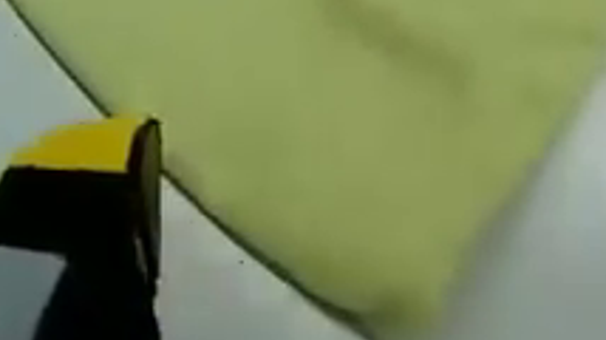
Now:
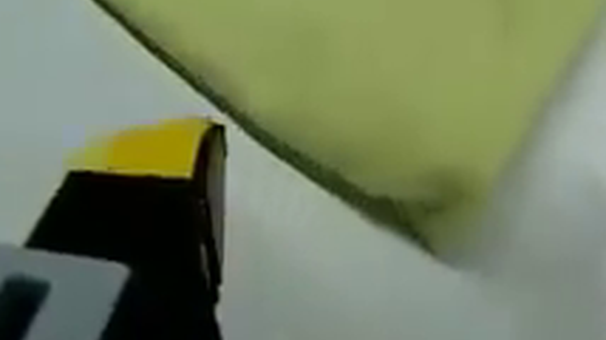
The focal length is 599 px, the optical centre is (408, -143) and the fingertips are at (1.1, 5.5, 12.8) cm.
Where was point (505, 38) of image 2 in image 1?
[464, 139]
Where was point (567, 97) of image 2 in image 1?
[529, 202]
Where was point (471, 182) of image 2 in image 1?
[425, 288]
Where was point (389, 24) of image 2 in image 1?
[346, 120]
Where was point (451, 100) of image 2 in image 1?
[408, 205]
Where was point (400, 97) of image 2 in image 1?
[356, 199]
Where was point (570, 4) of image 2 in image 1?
[534, 105]
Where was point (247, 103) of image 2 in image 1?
[203, 190]
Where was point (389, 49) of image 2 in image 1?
[346, 147]
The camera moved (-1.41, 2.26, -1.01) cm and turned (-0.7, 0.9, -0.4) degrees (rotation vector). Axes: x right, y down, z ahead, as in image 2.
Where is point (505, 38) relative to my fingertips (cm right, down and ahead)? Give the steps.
Match in image 1: (464, 139)
Lens distortion: too large to triangulate
Estimated depth ≈ 15.4 cm
Right of the camera ≈ 2.6 cm
Down from the camera ≈ 4.9 cm
From the fingertips = (right, down, depth) − fingertips = (2.6, 4.9, 15.4) − (1.1, 5.5, 12.8) = (1.5, -0.6, 2.6) cm
Is that point where the fingertips would close? no
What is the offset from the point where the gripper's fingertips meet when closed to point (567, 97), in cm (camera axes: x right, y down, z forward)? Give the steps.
Match in image 1: (529, 202)
Lens distortion: too large to triangulate
Estimated depth ≈ 14.1 cm
Right of the camera ≈ 4.1 cm
Down from the camera ≈ 6.2 cm
From the fingertips = (right, down, depth) − fingertips = (4.1, 6.2, 14.1) − (1.1, 5.5, 12.8) = (3.0, 0.7, 1.3) cm
Is that point where the fingertips would close? maybe
